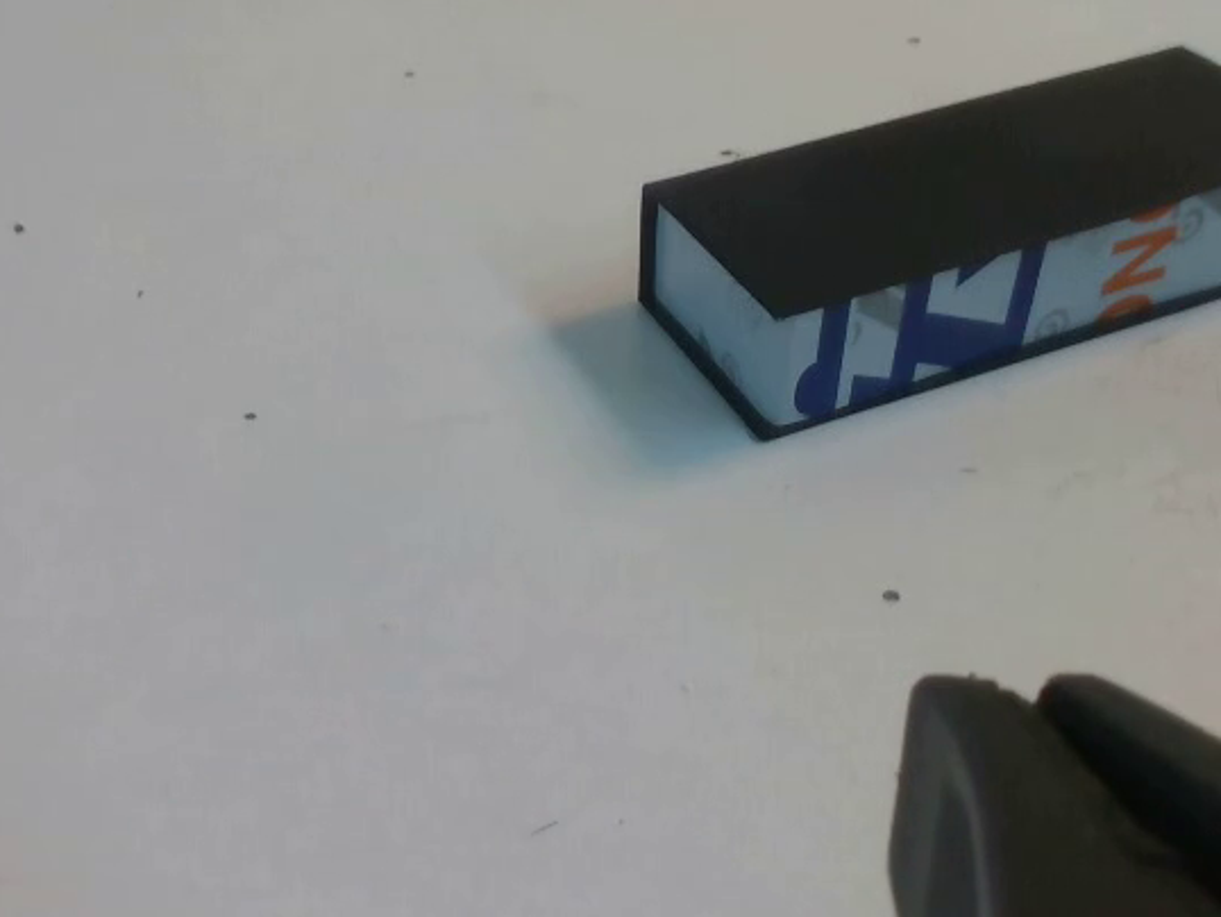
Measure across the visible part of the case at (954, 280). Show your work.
Real size ≈ 7.1 cm
Endpoints: (912, 117), (979, 374)
Apparent size = √((979 − 912)² + (374 − 117)²) = 266 px
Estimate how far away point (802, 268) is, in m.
0.316
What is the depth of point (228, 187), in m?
0.416
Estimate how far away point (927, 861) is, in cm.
10.4
